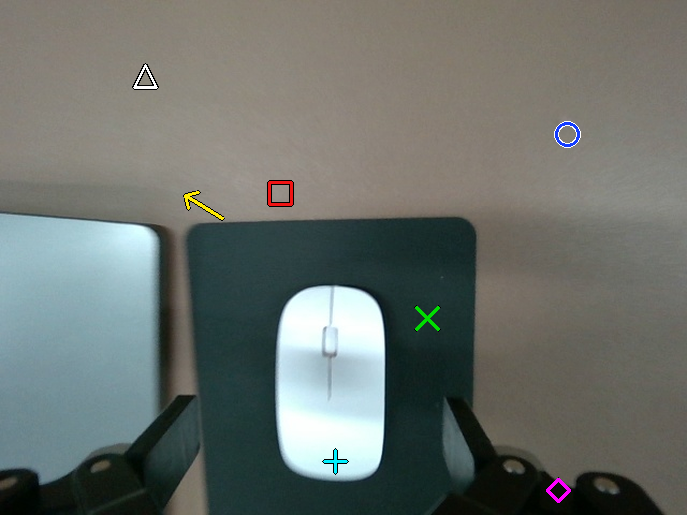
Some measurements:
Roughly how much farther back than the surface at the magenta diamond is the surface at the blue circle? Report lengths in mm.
110 millimetres
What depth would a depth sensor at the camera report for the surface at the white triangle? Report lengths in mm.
227 millimetres
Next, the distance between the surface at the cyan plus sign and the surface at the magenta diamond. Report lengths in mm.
157 millimetres
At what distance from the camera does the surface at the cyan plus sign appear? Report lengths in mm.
236 millimetres
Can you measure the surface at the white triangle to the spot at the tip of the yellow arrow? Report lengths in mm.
68 millimetres
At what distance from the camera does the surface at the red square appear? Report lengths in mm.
230 millimetres
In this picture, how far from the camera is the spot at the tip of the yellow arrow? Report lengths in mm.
234 millimetres
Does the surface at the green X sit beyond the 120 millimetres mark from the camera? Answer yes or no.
yes
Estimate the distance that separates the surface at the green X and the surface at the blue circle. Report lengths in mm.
120 millimetres
